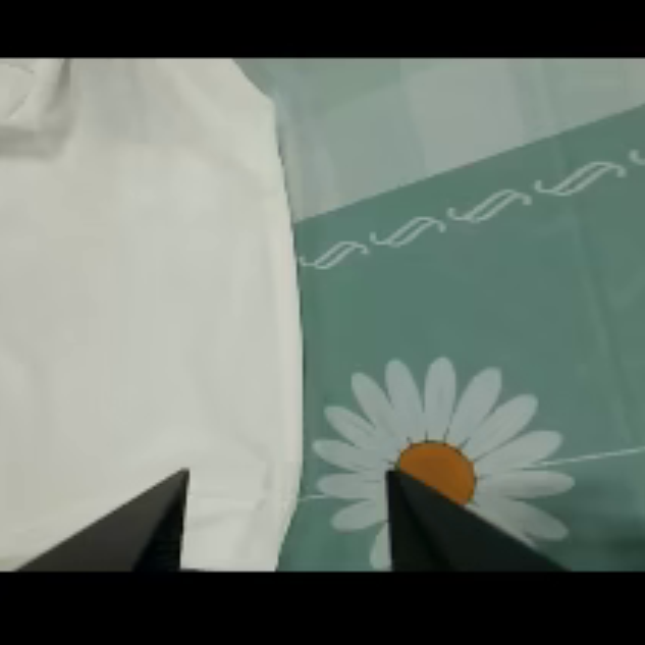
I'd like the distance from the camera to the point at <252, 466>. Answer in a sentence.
In camera coordinates, the point at <252, 466> has a depth of 36.1 centimeters.
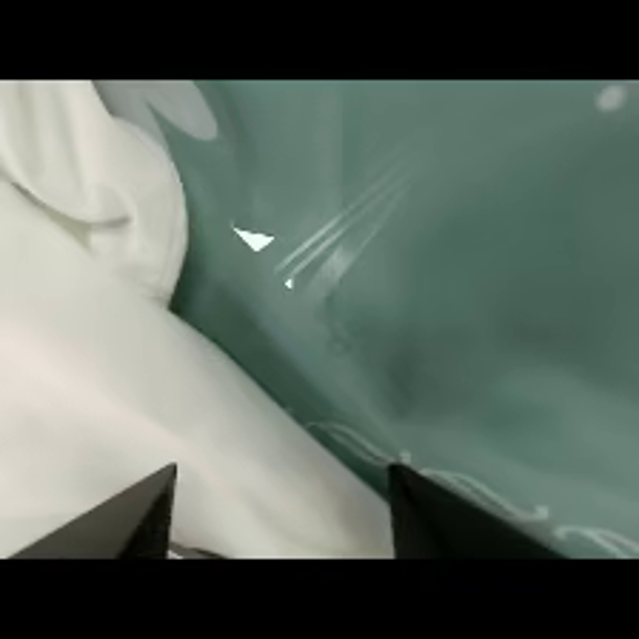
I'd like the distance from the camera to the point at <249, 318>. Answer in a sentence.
In camera coordinates, the point at <249, 318> has a depth of 17.3 centimeters.
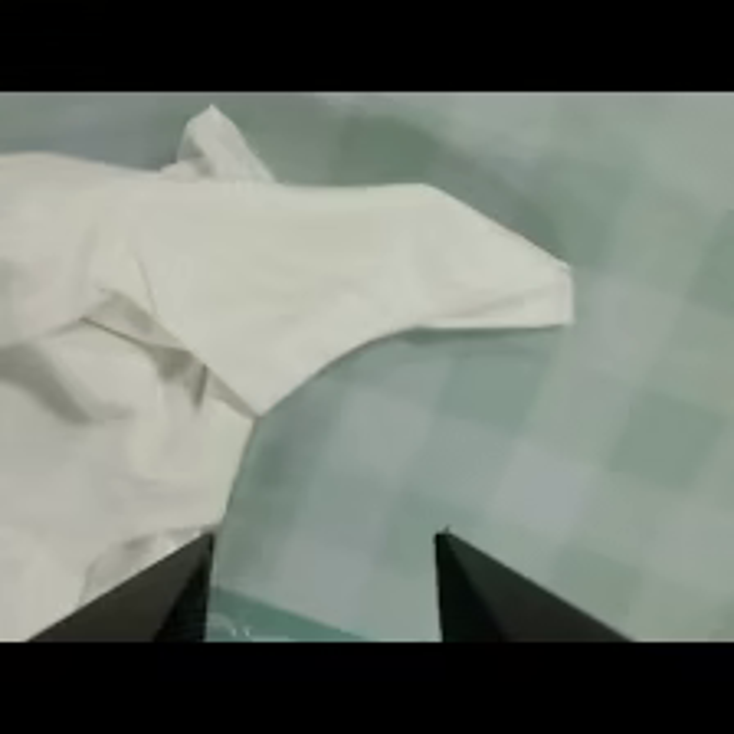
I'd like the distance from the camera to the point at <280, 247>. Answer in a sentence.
In camera coordinates, the point at <280, 247> has a depth of 31.0 centimeters.
